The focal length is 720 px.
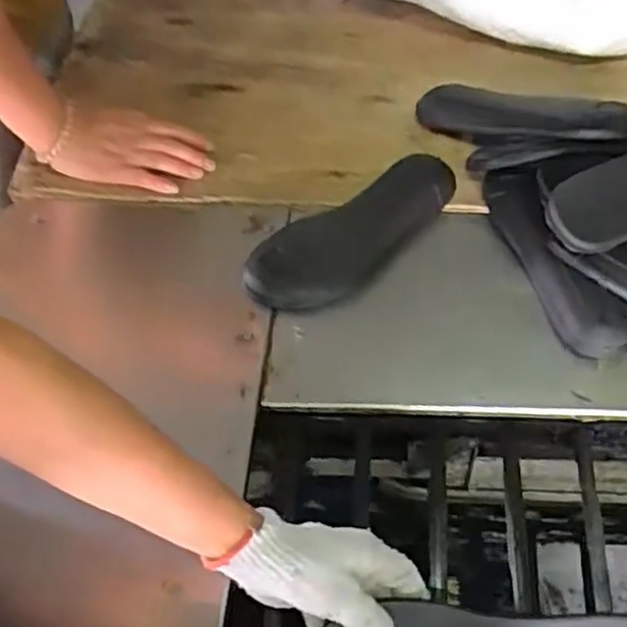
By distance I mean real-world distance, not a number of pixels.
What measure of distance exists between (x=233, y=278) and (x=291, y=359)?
17.4cm

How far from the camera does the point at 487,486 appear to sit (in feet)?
2.680

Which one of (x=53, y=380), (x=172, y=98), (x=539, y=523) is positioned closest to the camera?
(x=53, y=380)

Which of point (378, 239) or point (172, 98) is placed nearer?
point (378, 239)

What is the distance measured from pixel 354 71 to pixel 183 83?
207 mm

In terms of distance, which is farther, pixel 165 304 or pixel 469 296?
pixel 165 304

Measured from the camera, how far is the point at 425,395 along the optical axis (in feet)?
1.989

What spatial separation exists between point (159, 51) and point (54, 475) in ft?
2.200

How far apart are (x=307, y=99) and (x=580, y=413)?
51.5 cm

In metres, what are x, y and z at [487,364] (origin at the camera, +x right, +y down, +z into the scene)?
(0.155, 0.046, 0.627)

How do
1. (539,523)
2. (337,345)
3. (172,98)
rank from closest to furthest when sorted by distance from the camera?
(337,345) → (539,523) → (172,98)

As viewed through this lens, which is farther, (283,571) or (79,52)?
(79,52)

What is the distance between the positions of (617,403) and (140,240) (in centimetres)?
52.0

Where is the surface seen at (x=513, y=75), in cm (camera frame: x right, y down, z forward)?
(25.9, -30.3, 94.2)

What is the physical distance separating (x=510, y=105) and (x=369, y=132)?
0.163 metres

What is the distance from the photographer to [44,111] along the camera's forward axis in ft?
2.523

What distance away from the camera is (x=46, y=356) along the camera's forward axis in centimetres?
43.8

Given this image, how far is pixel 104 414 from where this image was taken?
1.455 ft

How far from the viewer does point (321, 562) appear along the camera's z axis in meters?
0.472

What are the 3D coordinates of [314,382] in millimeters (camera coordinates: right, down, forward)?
(2, 62, 636)

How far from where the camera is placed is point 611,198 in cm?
66.4

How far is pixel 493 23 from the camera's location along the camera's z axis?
902mm

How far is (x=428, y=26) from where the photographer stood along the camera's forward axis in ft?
3.139
